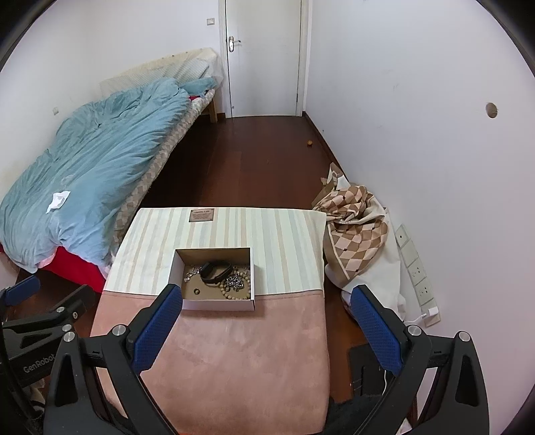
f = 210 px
Tell me how wide the black wristband is.
a: 16 centimetres
b: 3 centimetres
c: 2 centimetres
d: 7 centimetres
=> d
Find the real distance, not the image one, between the cardboard box at (192, 301) and the black wristband at (207, 269).
a: 5 centimetres
b: 10 centimetres
=> b
I need to know which is nearer the camera, the cardboard box or the blue blanket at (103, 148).
a: the blue blanket
b: the cardboard box
=> b
